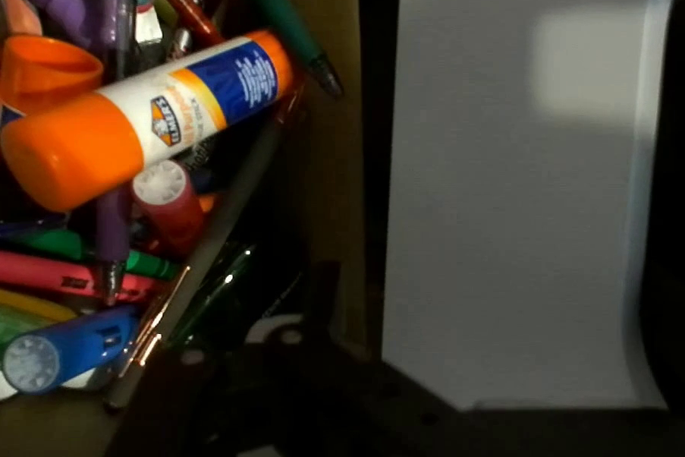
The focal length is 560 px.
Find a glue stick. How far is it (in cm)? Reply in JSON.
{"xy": [78, 147], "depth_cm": 15.1}
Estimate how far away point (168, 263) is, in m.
0.218
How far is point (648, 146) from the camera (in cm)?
14.5
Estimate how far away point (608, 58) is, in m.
0.147
